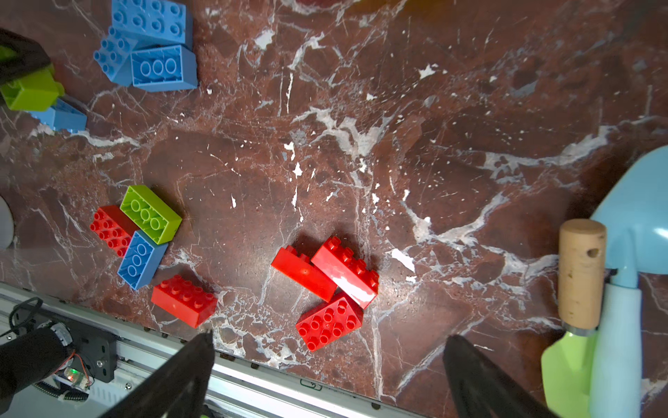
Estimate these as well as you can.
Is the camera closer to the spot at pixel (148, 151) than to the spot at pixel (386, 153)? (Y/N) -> N
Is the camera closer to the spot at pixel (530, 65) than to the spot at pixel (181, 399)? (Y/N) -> N
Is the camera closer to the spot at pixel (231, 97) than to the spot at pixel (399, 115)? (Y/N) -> N
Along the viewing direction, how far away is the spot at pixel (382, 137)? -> 21.8 cm
